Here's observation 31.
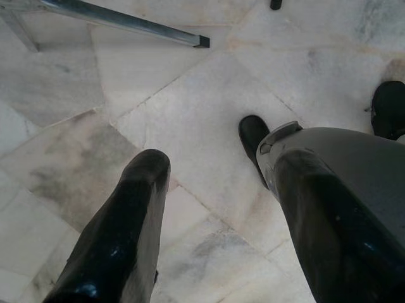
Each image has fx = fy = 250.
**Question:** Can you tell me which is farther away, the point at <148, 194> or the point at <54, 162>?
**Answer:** point at <54, 162>

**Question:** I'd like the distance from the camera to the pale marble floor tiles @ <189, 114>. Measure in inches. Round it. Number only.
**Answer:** 24

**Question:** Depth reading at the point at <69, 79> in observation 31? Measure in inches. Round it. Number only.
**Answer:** 24

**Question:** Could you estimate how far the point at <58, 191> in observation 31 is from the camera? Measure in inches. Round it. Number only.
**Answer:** 26

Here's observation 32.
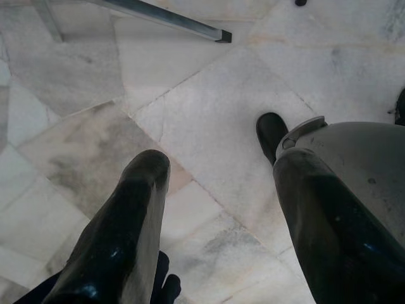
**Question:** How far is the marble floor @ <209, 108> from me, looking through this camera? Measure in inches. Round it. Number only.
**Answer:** 24

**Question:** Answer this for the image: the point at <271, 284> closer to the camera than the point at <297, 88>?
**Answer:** No.

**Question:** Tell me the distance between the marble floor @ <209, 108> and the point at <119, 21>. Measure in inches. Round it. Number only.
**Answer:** 11

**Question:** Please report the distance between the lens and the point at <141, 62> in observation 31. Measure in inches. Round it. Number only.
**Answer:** 23

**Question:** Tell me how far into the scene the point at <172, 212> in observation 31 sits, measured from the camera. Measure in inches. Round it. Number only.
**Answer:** 26

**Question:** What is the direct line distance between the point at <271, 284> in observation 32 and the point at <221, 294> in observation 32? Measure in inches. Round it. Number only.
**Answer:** 6

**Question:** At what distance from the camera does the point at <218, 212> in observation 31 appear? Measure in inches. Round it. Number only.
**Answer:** 26

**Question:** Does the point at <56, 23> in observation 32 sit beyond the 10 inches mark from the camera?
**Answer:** Yes.

